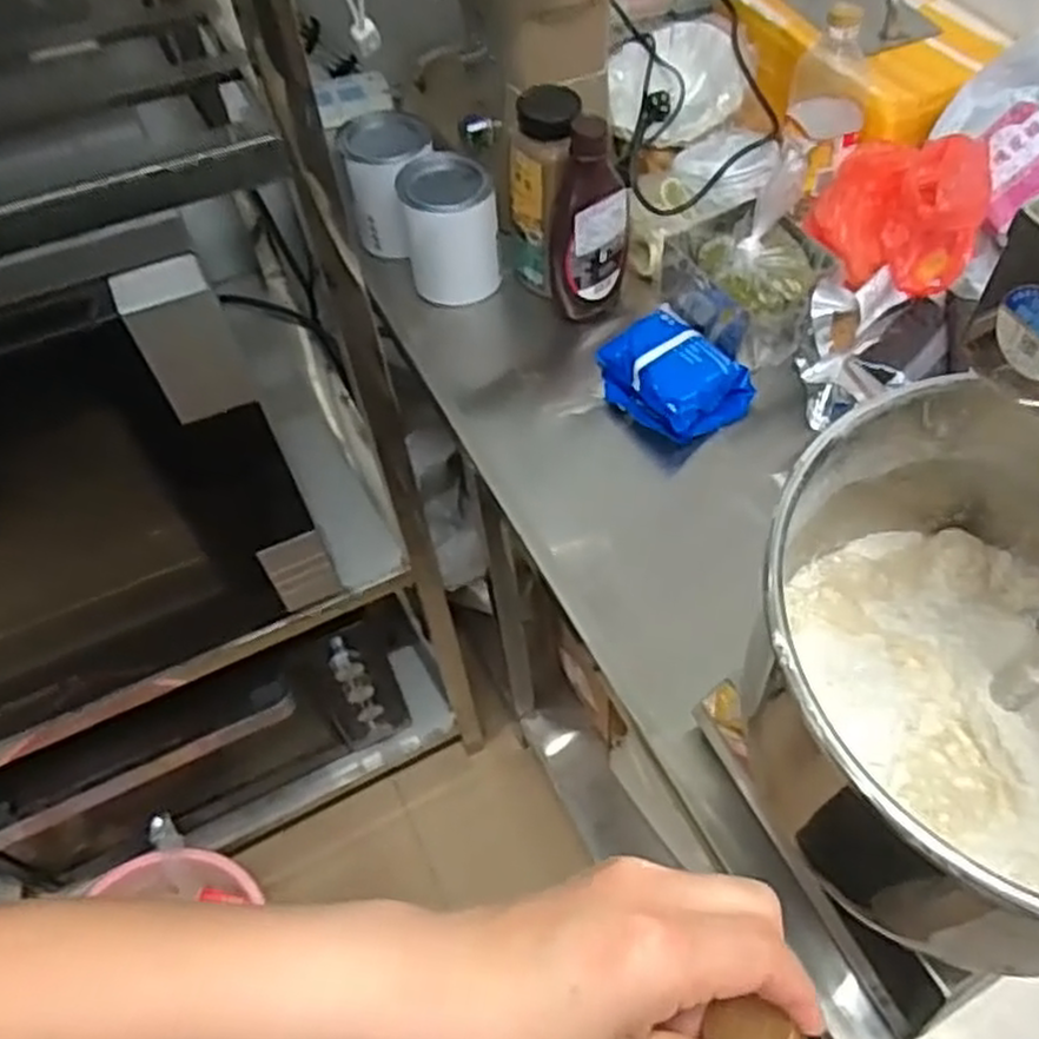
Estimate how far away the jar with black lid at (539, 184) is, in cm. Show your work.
Endpoints: (556, 84), (521, 281)
Real size ~ 20.7 cm
Size in the image = sqrt((556 - 521)**2 + (281 - 84)**2) = 200 px
Focal length ~ 870 px
Depth = focal length * real size / size in the image = 870 * 20.7 / 200 = 90.0 cm
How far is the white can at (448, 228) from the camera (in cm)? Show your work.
Endpoints: (437, 151), (466, 306)
Real size ~ 17.0 cm
Size in the image = sqrt((466 - 437)**2 + (306 - 151)**2) = 158 px
Depth = focal length * real size / size in the image = 870 * 17.0 / 158 = 93.6 cm
